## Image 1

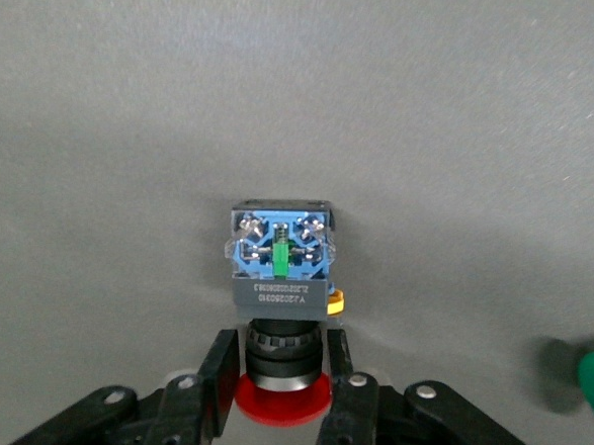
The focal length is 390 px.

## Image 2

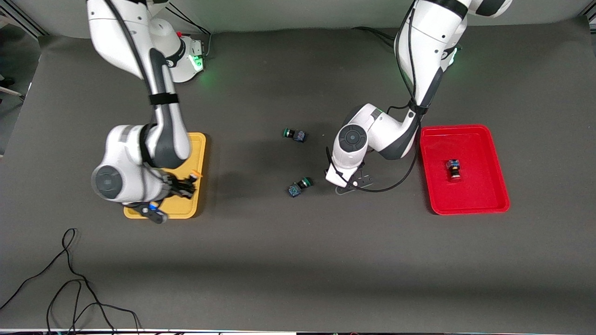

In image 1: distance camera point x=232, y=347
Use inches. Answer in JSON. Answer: {"answer_in": 5.9}
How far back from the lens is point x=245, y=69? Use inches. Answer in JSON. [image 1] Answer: {"answer_in": 5.9}
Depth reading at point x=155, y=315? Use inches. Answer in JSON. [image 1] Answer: {"answer_in": 6.9}
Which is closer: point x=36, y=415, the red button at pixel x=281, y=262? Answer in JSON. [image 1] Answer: {"answer": "red button at pixel x=281, y=262"}
